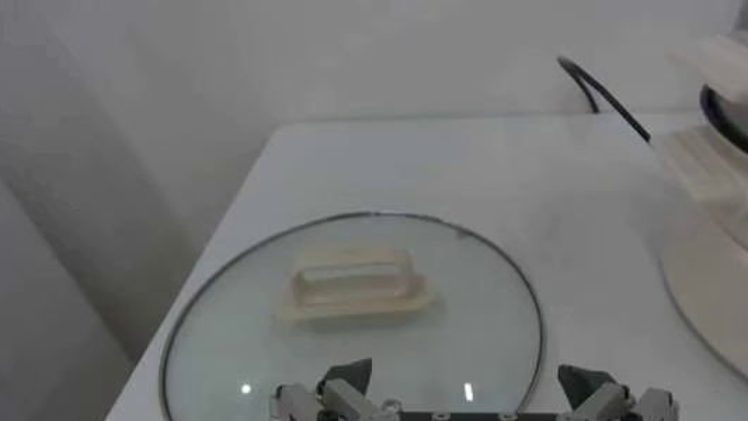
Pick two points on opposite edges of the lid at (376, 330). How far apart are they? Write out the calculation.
True span ≈ 27.8 cm
Opposite edges: (166, 416), (520, 272)
Apparent span = √((520 − 166)² + (416 − 272)²) = 382 px
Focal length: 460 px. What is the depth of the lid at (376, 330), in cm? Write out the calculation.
Depth = focal length × true span ÷ apparent span = 460 × 27.8 ÷ 382 = 33.5 cm
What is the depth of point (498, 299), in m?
0.371
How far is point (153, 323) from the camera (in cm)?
87.1
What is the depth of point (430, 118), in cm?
63.6
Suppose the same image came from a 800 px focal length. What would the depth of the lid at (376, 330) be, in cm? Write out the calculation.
Depth = focal length × true span ÷ apparent span = 800 × 27.8 ÷ 382 = 58.2 cm
